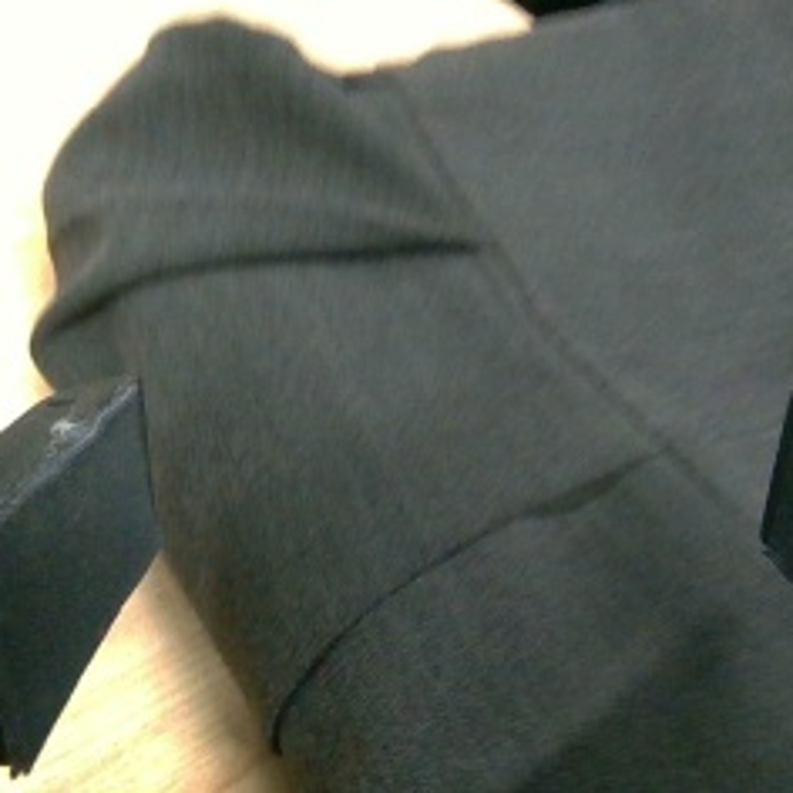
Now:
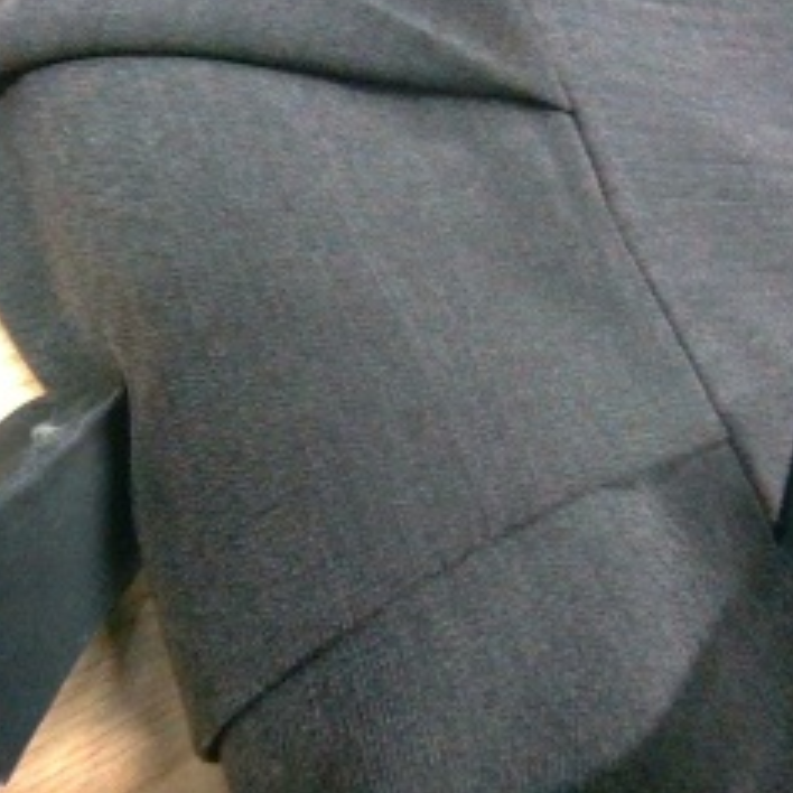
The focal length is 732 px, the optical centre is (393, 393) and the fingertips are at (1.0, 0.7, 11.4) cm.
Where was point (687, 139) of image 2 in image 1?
[590, 251]
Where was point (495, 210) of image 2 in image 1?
[442, 328]
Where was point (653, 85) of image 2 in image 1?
[557, 218]
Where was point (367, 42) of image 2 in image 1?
[337, 230]
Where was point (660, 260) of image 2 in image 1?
[577, 342]
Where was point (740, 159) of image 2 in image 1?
[639, 259]
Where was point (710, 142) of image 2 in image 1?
[611, 250]
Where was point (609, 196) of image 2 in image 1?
[530, 301]
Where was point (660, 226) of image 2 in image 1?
[575, 318]
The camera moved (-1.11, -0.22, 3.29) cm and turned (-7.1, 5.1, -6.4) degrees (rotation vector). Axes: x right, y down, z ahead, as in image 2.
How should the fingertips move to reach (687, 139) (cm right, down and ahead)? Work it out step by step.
Same point in image 1: (590, 251)
Lens distortion: small
Corrected for the turn = (590, 251) rotated by (7.1, -5.1, 6.4) degrees = (546, 178)
Shift in x = 546 - 687 = -141 px
Pixels from centre = 546 - 393 = 153 px
Depth = (focal length · move right - pixels from centre · move ahead) / shift = (732 · (-1.11) - 153 · 3.29) / (-141) = (-812.52 - 503.37) / (-141) = -1315.89 / (-141) = 9.3 cm
Right of the camera = (x - centre x) · depth / focal length = (687 - 393) · 9.3 / 732 = 3.7 cm
Down from the camera = (y - centre y) · depth / focal length = (139 - 393) · 9.3 / 732 = -3.2 cm
From the fingertips = (right, down, depth) - fingertips = (3.7, -3.2, 9.3) - (1.0, 0.7, 11.4) = (2.7, -3.9, -2.1) cm
Between the fingers? no
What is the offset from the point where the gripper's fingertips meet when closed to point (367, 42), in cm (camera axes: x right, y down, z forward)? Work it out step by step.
Same point in image 1: (337, 230)
Lens distortion: small
Corrected for the turn = (337, 230) rotated by (7.1, -5.1, 6.4) degrees = (292, 120)
Shift in y = 120 - 42 = 78 px
Pixels from centre = 120 - 393 = -273 px
Depth = (focal length · move down - pixels from centre · move ahead) / shift = (732 · (-0.22) - (-273) · 3.29) / 78 = (-161.04 - (-898.17)) / 78 = 737.13 / 78 = 9.5 cm
Right of the camera = (x - centre x) · depth / focal length = (367 - 393) · 9.5 / 732 = -0.3 cm
Down from the camera = (y - centre y) · depth / focal length = (42 - 393) · 9.5 / 732 = -4.6 cm
From the fingertips = (right, down, depth) - fingertips = (-0.3, -4.6, 9.5) - (1.0, 0.7, 11.4) = (-1.3, -5.3, -1.9) cm
Between the fingers? no
